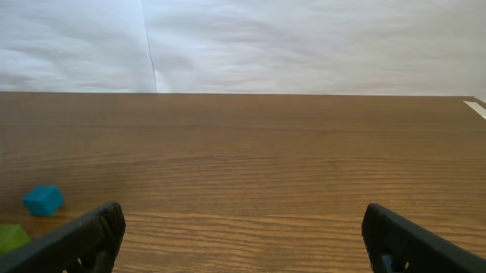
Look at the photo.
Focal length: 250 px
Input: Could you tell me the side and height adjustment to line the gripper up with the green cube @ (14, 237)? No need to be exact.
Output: 9 inches to the left and 5 inches down
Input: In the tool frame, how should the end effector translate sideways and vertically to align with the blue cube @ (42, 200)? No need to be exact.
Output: 10 inches to the left and 5 inches down
